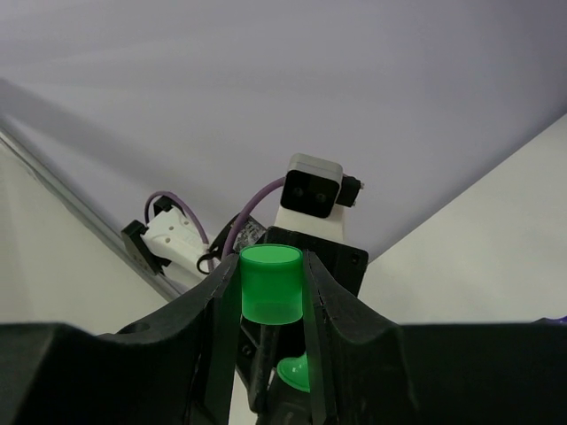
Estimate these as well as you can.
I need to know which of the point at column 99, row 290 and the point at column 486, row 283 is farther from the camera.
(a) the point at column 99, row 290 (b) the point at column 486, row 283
a
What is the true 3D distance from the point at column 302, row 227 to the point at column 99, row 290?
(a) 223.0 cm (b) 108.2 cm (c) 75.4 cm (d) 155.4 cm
c
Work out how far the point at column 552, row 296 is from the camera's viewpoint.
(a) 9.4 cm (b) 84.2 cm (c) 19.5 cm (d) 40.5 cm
d
